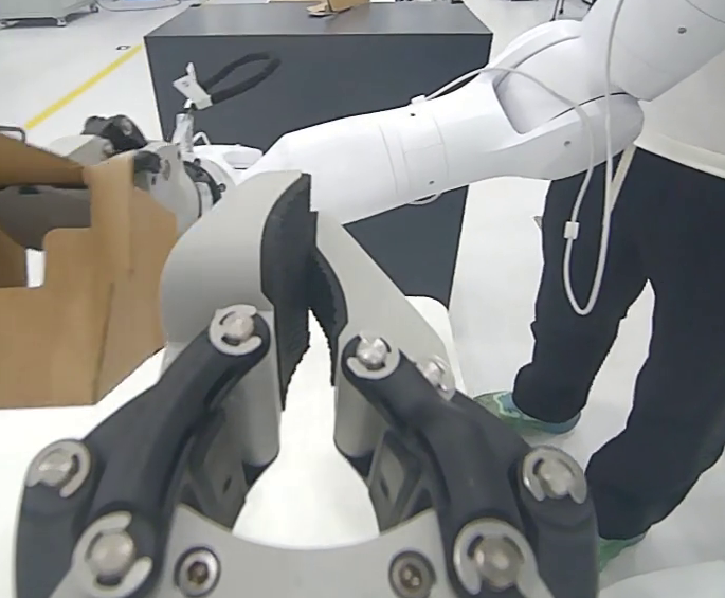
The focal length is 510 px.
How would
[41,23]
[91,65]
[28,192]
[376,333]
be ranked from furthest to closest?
[41,23] > [91,65] > [28,192] > [376,333]

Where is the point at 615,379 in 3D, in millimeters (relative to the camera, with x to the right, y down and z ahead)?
(682, 213, 1481)

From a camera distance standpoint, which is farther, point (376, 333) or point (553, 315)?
point (553, 315)

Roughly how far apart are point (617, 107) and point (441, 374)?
13.89 inches

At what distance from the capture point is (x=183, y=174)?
0.274 m

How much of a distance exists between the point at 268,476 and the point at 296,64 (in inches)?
32.34

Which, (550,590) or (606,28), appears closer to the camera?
(550,590)

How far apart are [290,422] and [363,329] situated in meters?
0.474

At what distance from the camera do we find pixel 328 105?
1053 mm

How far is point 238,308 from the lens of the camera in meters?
0.093

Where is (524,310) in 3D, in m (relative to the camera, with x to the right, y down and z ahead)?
(0.526, 0.033, 1.740)

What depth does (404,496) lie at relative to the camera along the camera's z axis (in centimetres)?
8.6

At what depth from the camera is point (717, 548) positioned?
115.4 centimetres

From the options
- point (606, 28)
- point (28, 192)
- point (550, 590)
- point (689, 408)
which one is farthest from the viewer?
point (689, 408)

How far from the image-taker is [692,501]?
123.0 centimetres

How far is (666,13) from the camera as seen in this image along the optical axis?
1.002 ft

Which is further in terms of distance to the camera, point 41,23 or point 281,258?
point 41,23

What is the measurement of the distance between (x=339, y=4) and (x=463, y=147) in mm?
947

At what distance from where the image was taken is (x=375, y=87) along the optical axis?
1.034 meters

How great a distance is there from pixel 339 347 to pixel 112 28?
19.051 feet

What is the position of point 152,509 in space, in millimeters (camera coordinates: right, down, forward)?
(-27, 27, 66)

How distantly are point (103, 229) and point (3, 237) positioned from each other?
8.4 cm

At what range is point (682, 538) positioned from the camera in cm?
117.0
